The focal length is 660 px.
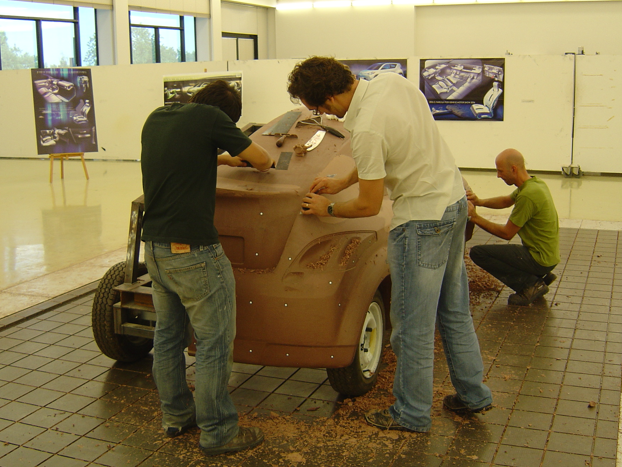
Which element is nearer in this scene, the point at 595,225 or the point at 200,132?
the point at 200,132

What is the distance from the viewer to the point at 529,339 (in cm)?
407

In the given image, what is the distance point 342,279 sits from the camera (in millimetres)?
3093

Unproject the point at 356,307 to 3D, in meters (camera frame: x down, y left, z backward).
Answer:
(0.35, -0.22, -3.13)

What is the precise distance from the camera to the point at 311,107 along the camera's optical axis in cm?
281

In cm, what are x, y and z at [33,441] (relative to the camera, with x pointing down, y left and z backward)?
(93, 125, -294)

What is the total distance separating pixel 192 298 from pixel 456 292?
3.95ft

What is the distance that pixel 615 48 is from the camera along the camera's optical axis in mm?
21953

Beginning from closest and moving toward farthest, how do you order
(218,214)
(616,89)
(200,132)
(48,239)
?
(200,132), (218,214), (48,239), (616,89)

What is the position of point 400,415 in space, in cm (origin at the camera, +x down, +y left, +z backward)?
(82, -40, -298)

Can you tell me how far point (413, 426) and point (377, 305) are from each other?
0.67 metres

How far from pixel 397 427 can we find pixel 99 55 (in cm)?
1949

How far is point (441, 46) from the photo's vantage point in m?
23.7

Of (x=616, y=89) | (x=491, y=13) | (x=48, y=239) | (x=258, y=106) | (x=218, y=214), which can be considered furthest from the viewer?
(x=491, y=13)

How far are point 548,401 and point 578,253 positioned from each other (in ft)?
10.7

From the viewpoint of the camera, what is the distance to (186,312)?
296cm

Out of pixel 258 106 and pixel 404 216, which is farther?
pixel 258 106

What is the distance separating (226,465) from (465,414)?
1.16 meters

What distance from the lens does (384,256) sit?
3413 mm

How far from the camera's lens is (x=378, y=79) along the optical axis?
109 inches

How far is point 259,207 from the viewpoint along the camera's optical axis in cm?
315

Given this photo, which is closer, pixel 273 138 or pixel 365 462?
pixel 365 462

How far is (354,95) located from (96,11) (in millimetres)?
19232
